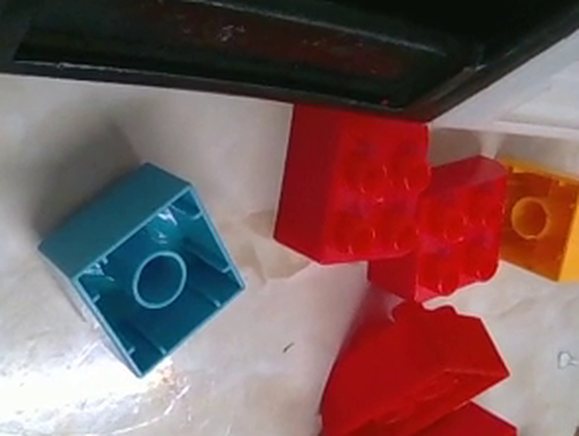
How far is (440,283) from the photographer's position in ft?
0.732

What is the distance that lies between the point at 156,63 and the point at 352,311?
125 mm

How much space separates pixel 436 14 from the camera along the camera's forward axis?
173mm

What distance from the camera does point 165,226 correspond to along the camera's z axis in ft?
0.560

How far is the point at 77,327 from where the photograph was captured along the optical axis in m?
0.179

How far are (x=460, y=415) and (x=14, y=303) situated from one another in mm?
162

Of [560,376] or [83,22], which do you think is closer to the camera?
[83,22]

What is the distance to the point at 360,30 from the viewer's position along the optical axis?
0.148 metres

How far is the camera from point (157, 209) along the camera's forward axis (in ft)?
0.511

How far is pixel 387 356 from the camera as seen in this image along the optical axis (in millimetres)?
227

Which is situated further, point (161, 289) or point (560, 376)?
point (560, 376)

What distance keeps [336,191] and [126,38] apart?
0.080 metres

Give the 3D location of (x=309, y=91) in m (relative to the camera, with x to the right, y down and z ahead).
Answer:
(0.004, -0.026, 0.158)

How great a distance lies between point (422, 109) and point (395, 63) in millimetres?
21

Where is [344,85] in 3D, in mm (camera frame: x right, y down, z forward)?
(11, -28, 163)

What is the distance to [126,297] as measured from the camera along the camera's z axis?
0.169 metres

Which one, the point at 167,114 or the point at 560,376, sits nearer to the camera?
the point at 167,114

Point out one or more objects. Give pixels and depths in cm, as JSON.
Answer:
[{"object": "blue brick", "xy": [142, 268], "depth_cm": 16.7}]
